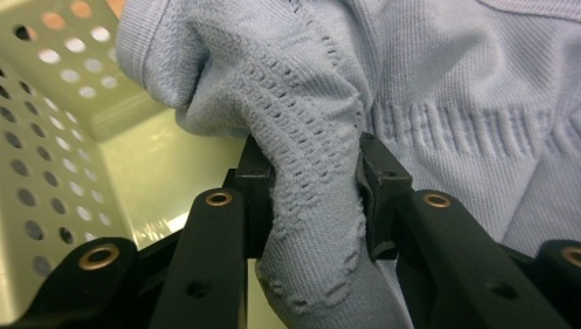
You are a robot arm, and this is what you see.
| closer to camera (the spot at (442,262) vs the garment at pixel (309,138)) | the spot at (442,262) |
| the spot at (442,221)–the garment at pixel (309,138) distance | 4.0 cm |
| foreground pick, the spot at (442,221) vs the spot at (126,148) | the spot at (442,221) |
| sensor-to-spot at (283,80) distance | 8.6 cm |
